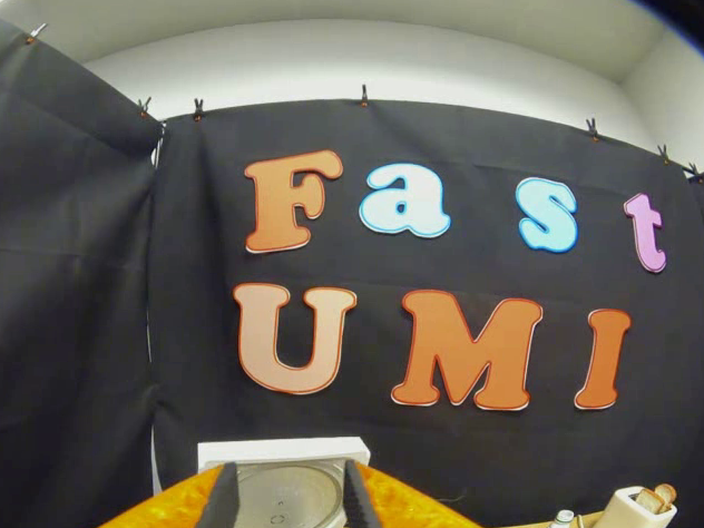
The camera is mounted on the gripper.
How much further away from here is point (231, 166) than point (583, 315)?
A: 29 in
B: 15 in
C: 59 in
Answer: B
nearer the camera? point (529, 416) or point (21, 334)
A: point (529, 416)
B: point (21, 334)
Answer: B
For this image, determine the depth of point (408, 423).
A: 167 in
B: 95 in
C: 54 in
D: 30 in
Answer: D
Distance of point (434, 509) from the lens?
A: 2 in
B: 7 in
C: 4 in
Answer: C
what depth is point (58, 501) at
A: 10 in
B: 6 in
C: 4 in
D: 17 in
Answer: D
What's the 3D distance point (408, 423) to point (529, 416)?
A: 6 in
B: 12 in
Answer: B
